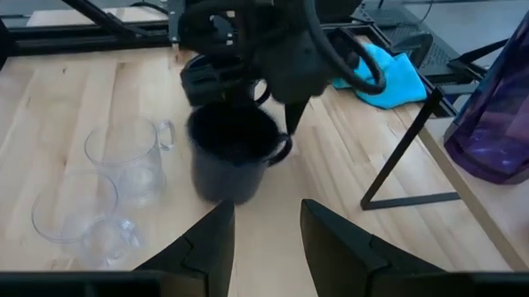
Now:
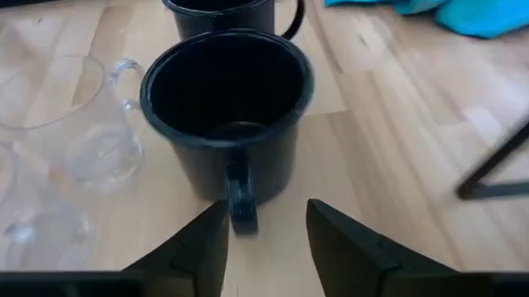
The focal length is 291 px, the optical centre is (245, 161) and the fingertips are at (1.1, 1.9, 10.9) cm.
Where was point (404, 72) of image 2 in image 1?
[335, 128]
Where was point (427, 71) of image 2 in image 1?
[349, 129]
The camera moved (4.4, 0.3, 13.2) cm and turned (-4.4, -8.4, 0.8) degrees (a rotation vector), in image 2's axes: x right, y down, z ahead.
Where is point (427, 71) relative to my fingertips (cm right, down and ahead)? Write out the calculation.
In image 1: (349, 129)
Lens distortion: small
Corrected for the turn = (349, 129) rotated by (4.4, 8.4, -0.8) degrees = (401, 101)
Disparity in y = 101 − 71 = 30 px
Pixels from centre = 101 − 161 = -60 px
Depth = (focal length × move down − pixels from centre × move ahead) ÷ disparity = (291 × 0.3 − (-60) × 13.2) ÷ 30 = (87.3 − (-792)) ÷ 30 = 879.3 ÷ 30 = 29.3 cm
Right of the camera ≈ 18.6 cm
Down from the camera ≈ -9.1 cm
From the fingertips = (right, down, depth) − fingertips = (18.6, -9.1, 29.3) − (1.1, 1.9, 10.9) = (17.5, -11.0, 18.4) cm
Between the fingers? no
